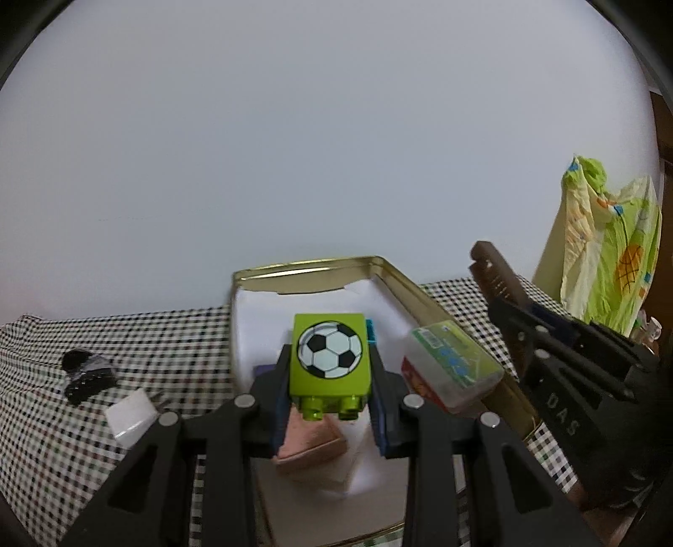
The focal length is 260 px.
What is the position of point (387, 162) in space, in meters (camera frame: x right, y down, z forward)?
(0.072, -0.157, 0.296)

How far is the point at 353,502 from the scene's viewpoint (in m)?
0.12

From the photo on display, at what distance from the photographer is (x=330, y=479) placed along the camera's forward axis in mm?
120

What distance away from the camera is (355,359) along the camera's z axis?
10.1 cm

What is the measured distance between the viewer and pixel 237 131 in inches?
9.33

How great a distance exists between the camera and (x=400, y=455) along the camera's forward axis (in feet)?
0.22

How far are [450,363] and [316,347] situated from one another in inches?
4.69

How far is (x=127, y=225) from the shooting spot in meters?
0.24

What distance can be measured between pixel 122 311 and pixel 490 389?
44.5 centimetres

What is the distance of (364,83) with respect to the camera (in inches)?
9.25

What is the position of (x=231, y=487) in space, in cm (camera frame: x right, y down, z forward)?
(-2.3, 4.7, 4.3)

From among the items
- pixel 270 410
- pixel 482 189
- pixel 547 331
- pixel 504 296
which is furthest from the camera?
pixel 482 189

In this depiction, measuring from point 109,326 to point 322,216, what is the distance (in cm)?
32.3

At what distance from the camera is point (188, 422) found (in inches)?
2.66

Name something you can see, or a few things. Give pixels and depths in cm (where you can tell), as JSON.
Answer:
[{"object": "lime green brick", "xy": [329, 356], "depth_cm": 10.2}, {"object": "open gold tin", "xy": [307, 269], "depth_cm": 32.7}, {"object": "pink block", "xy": [309, 438], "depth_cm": 12.4}, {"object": "checked cloth", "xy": [42, 421]}, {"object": "small white block", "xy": [131, 415], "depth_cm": 13.8}, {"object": "green label", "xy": [450, 362], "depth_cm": 17.1}]

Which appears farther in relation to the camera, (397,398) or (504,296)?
(504,296)

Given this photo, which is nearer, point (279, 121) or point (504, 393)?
point (504, 393)

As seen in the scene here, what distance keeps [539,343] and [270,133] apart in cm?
30.4
